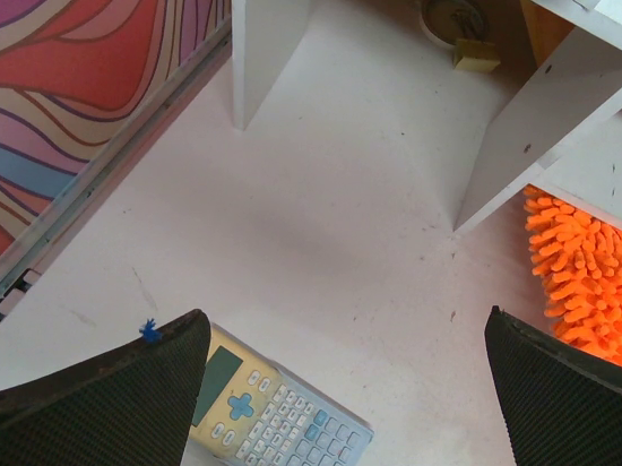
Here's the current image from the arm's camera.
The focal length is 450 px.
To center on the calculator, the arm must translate left.
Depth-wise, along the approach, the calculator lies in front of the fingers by 3.5 cm.
